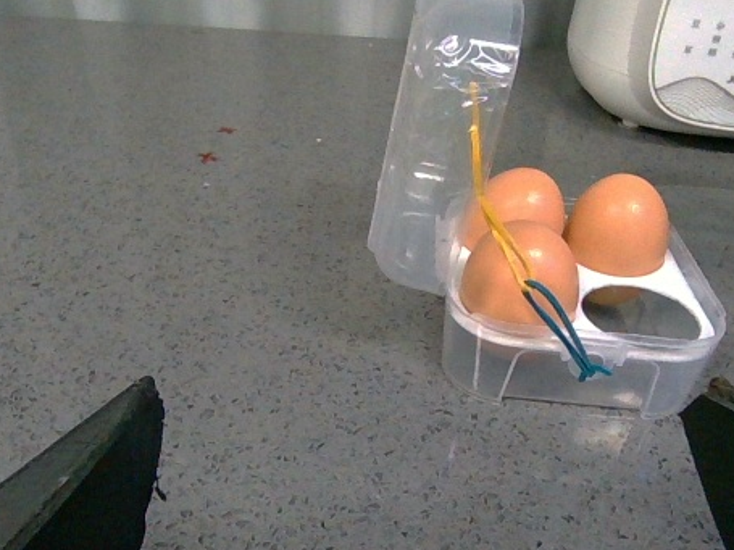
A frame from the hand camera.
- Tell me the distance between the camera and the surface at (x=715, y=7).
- 39.6 centimeters.
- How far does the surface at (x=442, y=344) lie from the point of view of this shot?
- 26.1 centimeters.
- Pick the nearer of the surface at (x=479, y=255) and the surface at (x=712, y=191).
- The surface at (x=479, y=255).
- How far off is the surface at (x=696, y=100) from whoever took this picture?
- 42.8 centimeters.
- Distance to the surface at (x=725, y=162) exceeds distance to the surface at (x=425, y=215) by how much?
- 21.9 centimeters.
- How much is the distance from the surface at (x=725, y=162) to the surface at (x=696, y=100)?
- 5.0 centimeters.
